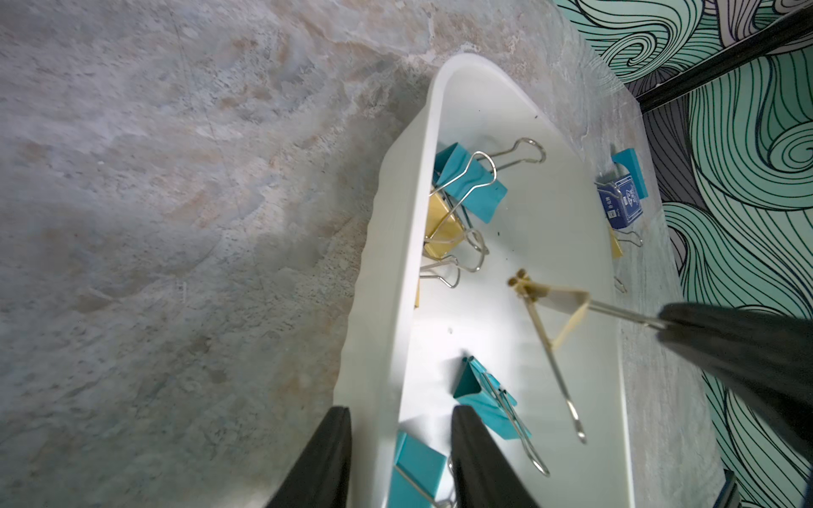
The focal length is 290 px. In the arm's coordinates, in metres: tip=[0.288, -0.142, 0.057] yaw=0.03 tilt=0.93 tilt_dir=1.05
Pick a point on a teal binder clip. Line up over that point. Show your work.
Teal binder clip: pixel (419, 464)
Spot straight below the gripper: (345, 401)
Error right in the image ≈ 0.036 m
Error up in the image ≈ -0.029 m
Image right, in the arm's axes = (cos(yaw), sin(yaw)) = (cos(0.03), sin(0.03)) = (1.000, 0.030)
Image up, in the arm's axes = (-sin(yaw), cos(yaw)) = (-0.030, 1.000)
Move = error right × image right + error up × image up = 0.036 × (1.000, 0.030) + (-0.029) × (-0.030, 1.000) = (0.037, -0.028) m
New position = tip + move = (0.288, -0.142) + (0.037, -0.028) = (0.325, -0.170) m
Distance to move = √(0.037² + (-0.028)²) = 0.046 m
Lined up to begin with (within 0.02 m)? 0.046 ≥ 0.02, so no
